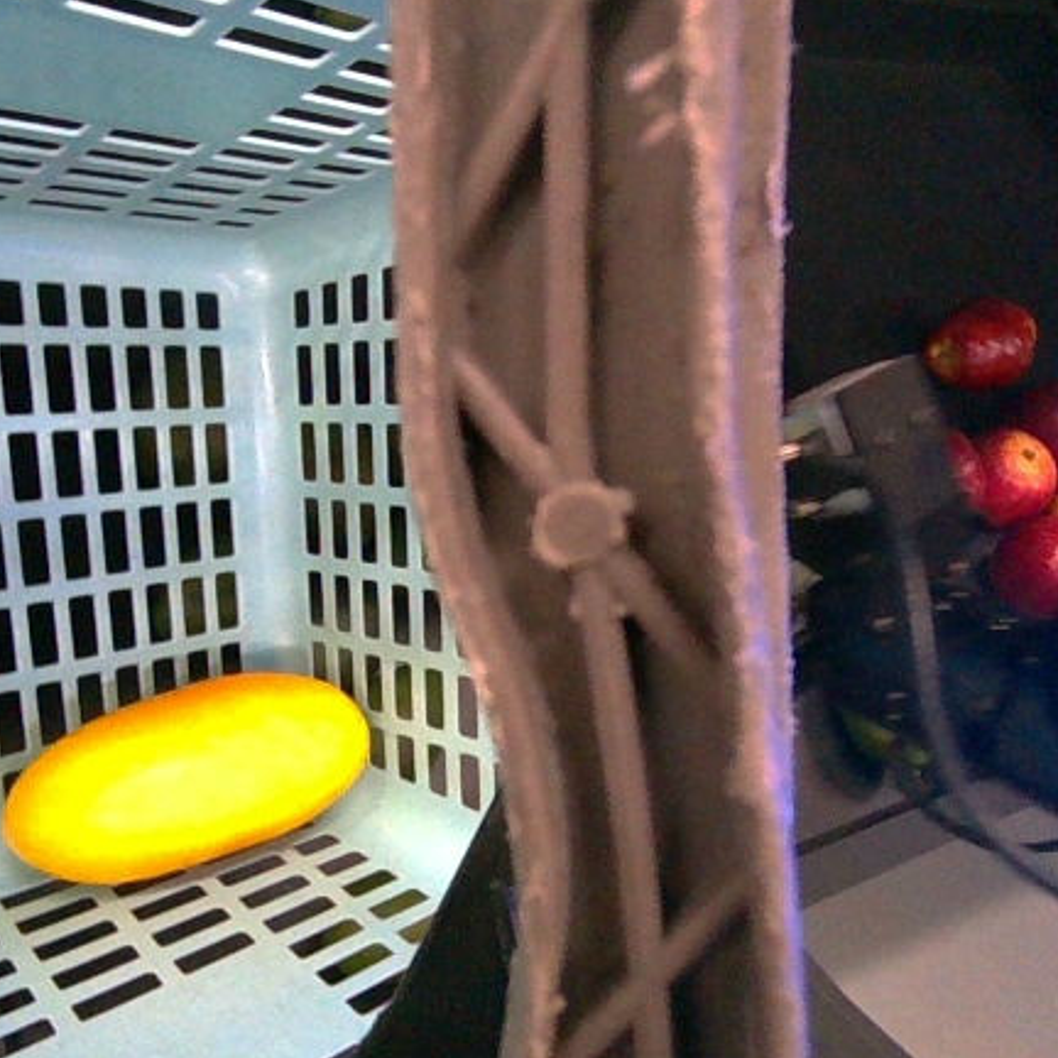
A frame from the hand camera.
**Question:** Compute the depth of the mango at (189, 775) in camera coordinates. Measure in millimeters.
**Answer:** It's roughly 297 mm from the lens.

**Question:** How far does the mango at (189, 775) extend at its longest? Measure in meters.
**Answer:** Approximately 0.115 m.

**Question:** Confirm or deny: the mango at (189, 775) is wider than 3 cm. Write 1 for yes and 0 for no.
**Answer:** 1

